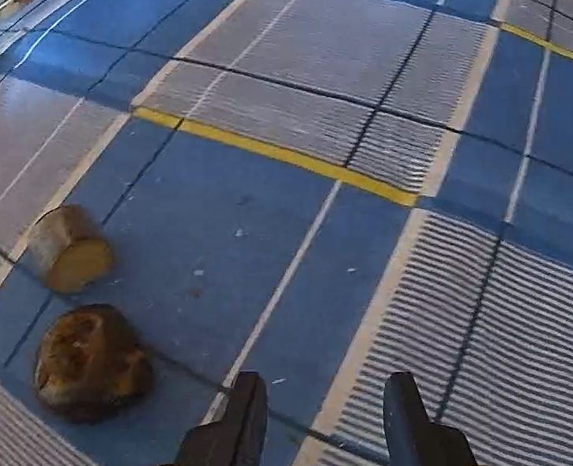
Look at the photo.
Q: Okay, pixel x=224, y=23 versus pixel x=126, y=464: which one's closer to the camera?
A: pixel x=126, y=464
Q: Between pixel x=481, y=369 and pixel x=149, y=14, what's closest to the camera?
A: pixel x=481, y=369
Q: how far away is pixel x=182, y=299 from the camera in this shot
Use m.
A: 0.199
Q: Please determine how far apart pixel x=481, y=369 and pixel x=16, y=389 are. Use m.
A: 0.193
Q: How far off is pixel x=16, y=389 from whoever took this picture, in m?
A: 0.182
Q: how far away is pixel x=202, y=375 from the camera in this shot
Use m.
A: 0.179
